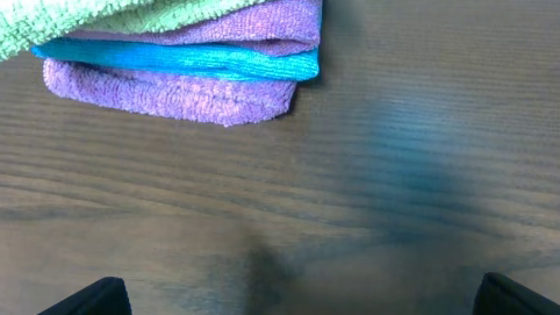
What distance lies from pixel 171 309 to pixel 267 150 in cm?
9.2

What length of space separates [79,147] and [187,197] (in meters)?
0.08

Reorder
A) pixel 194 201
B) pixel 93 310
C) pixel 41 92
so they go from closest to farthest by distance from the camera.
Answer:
pixel 93 310, pixel 194 201, pixel 41 92

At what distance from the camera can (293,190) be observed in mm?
195

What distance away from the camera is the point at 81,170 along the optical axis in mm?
215

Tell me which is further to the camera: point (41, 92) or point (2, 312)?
point (41, 92)

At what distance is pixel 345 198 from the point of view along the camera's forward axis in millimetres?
189

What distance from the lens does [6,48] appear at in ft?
0.49

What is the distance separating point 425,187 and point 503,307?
116 millimetres

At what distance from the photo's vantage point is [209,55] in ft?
0.62

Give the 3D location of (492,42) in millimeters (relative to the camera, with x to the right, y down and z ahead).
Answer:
(131, -71, 227)

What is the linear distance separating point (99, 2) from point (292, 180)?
0.379ft

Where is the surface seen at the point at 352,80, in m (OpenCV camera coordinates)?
(0.044, -0.046, 0.224)

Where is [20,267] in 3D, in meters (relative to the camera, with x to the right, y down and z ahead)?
(-0.130, 0.055, 0.191)

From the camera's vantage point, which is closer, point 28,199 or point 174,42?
point 174,42

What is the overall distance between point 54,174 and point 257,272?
0.13 meters

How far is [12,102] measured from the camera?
24.6 centimetres

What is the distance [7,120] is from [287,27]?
0.19 meters

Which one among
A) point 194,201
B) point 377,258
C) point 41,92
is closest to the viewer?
point 377,258

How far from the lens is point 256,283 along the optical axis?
0.573 ft

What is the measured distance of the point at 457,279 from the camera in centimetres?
16.5

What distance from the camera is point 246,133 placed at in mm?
215

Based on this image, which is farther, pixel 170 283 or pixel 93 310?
pixel 170 283
